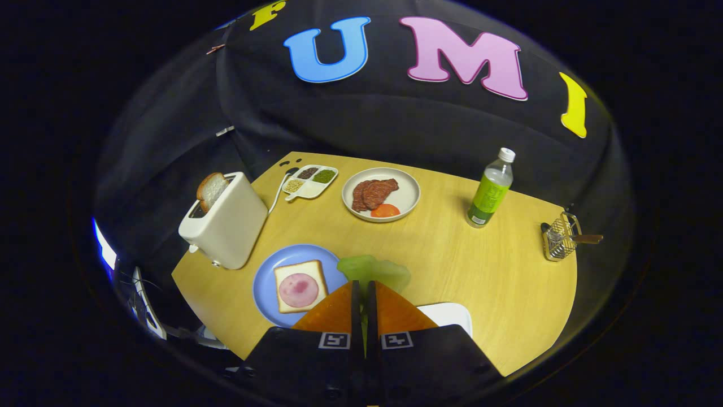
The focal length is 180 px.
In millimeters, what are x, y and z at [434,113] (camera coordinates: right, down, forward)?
(200, -331, 454)

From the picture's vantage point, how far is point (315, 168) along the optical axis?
2.009 feet

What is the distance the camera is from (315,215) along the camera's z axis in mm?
469

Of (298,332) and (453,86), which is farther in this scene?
(453,86)

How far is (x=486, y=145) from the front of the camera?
1.508 ft

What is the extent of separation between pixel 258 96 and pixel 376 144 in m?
0.633

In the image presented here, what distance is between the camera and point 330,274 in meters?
0.327

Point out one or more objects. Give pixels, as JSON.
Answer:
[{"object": "leafy greens", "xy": [374, 270]}]

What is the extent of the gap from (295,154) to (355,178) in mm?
432

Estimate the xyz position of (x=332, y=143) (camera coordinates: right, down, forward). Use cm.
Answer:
(-13.5, -30.9, 68.5)

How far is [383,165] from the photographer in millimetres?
614

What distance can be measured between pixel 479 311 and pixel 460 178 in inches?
17.48

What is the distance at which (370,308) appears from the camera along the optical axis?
99 mm

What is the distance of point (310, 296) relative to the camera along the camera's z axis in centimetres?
28.3

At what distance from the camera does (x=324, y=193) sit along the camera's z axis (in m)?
0.533

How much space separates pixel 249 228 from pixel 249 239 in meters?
0.032

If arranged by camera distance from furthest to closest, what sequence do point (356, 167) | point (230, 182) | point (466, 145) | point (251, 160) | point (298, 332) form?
point (251, 160) > point (356, 167) > point (466, 145) > point (230, 182) > point (298, 332)

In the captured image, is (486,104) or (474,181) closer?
(486,104)
